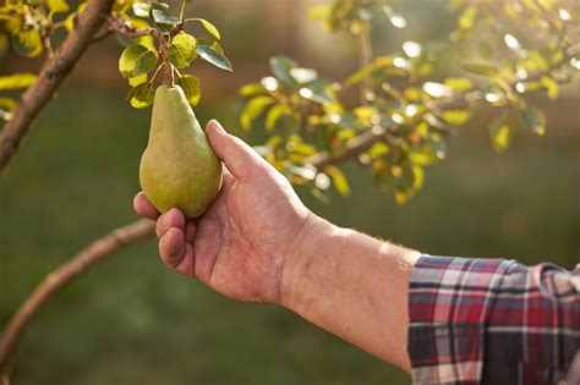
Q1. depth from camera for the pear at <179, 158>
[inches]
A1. It's about 38.1 inches away.

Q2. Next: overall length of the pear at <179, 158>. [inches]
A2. It comes to about 3.9 inches.

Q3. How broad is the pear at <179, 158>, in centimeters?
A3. Probably around 5.6 centimeters.

